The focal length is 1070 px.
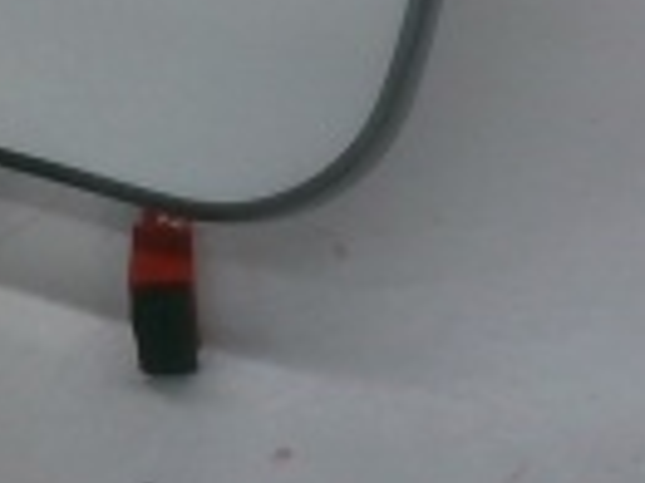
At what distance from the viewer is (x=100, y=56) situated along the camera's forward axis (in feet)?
0.589

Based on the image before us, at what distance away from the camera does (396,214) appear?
21.5 centimetres

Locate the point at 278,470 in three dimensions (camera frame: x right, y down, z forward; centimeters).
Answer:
(-0.7, 3.6, 16.8)

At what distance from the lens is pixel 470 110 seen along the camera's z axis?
9.49 inches

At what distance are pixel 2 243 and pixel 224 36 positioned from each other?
67 millimetres

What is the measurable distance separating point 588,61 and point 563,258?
0.070 m

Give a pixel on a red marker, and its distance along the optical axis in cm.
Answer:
(164, 288), 17.5 cm

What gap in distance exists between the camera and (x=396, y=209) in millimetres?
216

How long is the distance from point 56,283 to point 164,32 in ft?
0.176

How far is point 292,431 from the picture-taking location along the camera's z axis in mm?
174

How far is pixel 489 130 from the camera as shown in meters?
0.236

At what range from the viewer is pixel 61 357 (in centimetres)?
18.5

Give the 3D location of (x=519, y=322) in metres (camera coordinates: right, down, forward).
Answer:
(0.035, 0.015, 0.193)

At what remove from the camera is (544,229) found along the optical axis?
0.212 m
